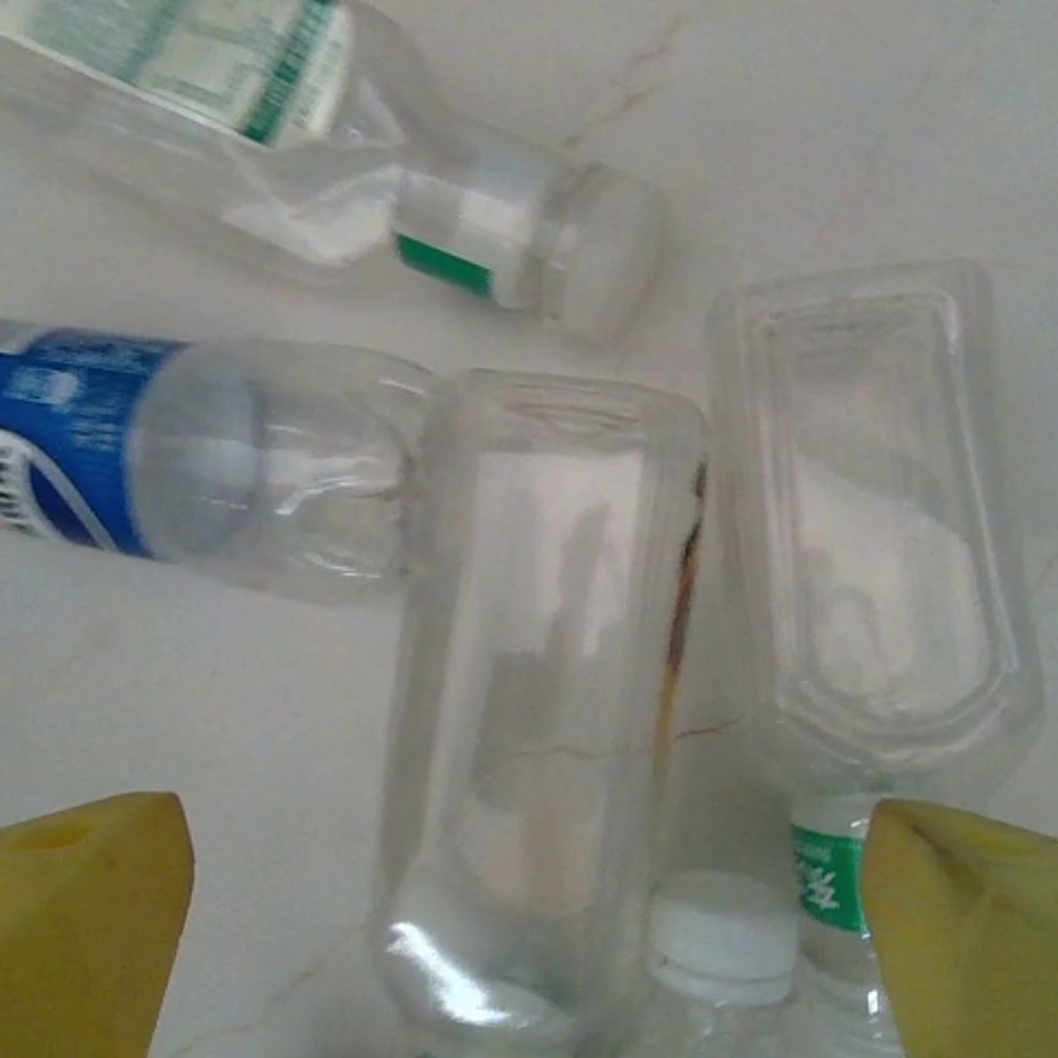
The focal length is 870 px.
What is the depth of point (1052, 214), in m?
0.219
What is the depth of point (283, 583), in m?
0.217
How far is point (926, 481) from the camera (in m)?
0.173
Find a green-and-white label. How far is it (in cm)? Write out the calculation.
Location: (825, 858)
Edges: (827, 833), (830, 923)
Apparent size = √((830 - 827)² + (923 - 833)²) = 90 px
Actual size ≈ 1.9 cm
Distance = focal length × actual size / apparent size = 870 × 1.9 / 90 = 18.4 cm
